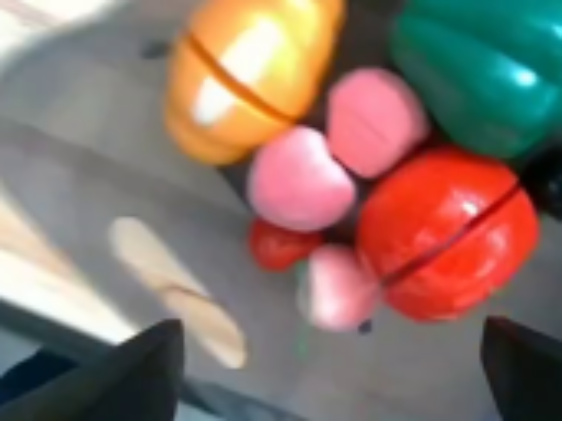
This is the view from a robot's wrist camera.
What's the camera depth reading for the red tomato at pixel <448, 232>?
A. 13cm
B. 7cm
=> A.
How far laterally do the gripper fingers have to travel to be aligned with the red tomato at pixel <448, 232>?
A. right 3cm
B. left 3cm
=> A.
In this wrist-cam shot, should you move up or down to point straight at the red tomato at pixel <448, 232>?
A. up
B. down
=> A.
